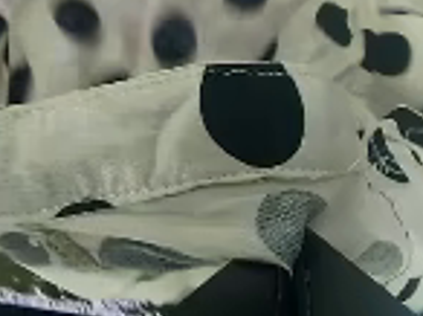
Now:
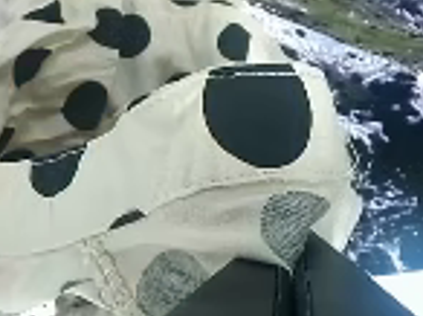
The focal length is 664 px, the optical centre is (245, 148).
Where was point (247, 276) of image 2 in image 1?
on the gripper
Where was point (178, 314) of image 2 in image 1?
on the gripper
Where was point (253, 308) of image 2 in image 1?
on the gripper
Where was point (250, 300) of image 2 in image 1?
on the gripper
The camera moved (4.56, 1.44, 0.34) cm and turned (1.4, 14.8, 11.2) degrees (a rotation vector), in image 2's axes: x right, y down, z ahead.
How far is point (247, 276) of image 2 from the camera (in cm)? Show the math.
In image 1: it moves with the camera, so can't triangulate
Estimated depth: about 13.1 cm
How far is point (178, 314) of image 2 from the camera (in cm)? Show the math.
In image 1: it moves with the camera, so can't triangulate
Estimated depth: about 11.3 cm
